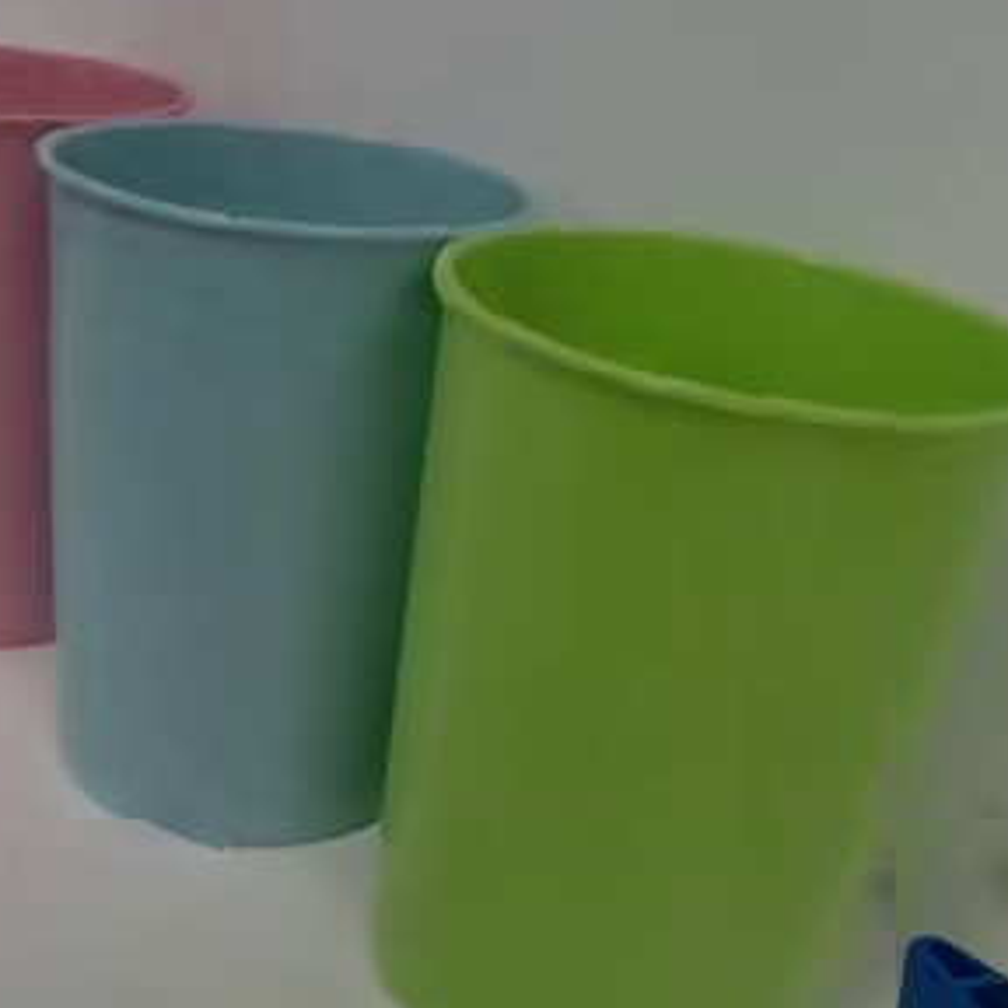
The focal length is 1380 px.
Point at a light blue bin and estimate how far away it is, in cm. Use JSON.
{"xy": [243, 379], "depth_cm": 40.6}
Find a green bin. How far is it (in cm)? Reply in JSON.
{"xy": [673, 607], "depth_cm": 32.5}
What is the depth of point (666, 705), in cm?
33.9
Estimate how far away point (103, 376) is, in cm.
42.4
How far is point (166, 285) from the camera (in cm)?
39.8
